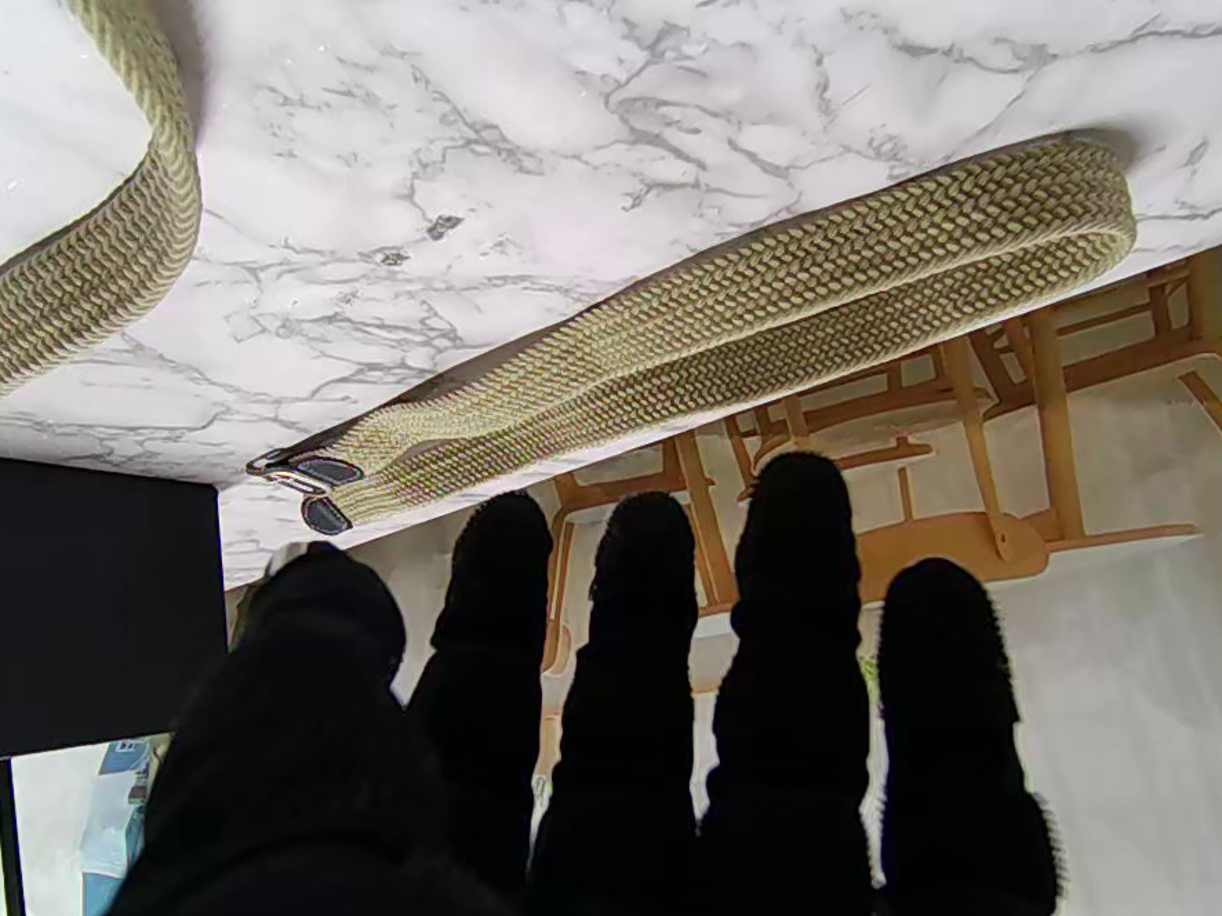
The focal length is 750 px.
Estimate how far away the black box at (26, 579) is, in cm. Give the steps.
True size ≈ 14.3 cm
Edge pixels: (25, 462), (29, 752)
Size in pixels = √((29 - 25)² + (752 - 462)²) = 290 px
Distance = focal length × true size / size in pixels = 750 × 14.3 / 290 = 37.0 cm
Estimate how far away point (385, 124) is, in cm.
19.8
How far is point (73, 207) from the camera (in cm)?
21.0
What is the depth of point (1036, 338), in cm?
57.2
